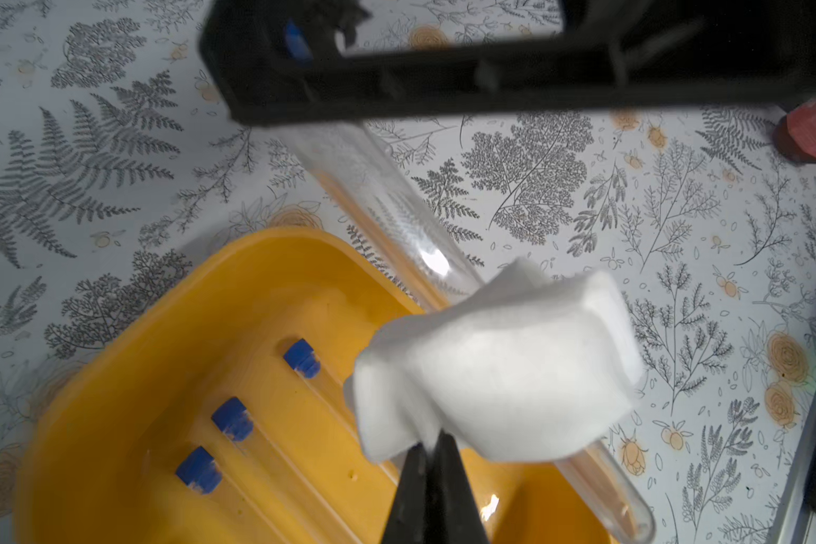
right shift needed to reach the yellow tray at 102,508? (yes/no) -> no
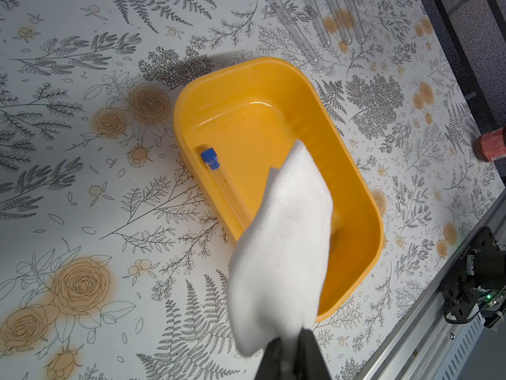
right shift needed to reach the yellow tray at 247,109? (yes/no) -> no
